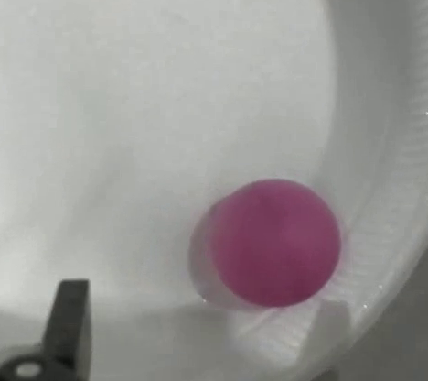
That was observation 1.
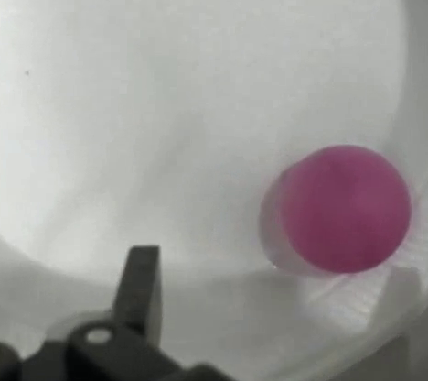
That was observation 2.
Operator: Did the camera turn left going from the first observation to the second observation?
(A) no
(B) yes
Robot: B
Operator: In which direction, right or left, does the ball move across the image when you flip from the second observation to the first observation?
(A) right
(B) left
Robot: B
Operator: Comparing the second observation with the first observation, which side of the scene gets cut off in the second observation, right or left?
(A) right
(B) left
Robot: A
